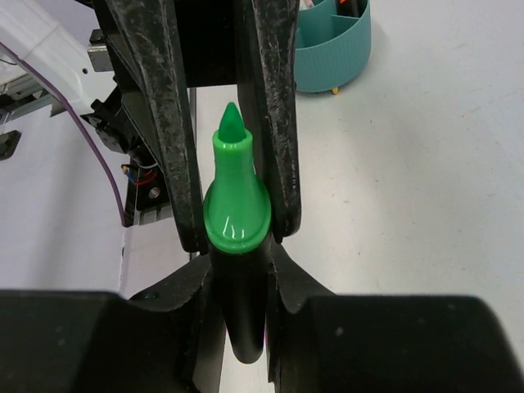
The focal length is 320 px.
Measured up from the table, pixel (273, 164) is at 29.3 cm.
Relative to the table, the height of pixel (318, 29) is 9.0 cm.
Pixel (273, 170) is 29.2 cm above the table.
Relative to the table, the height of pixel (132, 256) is 0.0 cm.
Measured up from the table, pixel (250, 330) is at 24.5 cm.
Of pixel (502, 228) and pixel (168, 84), pixel (168, 84) is higher.
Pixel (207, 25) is 29.5 cm above the table.
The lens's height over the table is 35.3 cm.
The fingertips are 22.6 cm off the table.
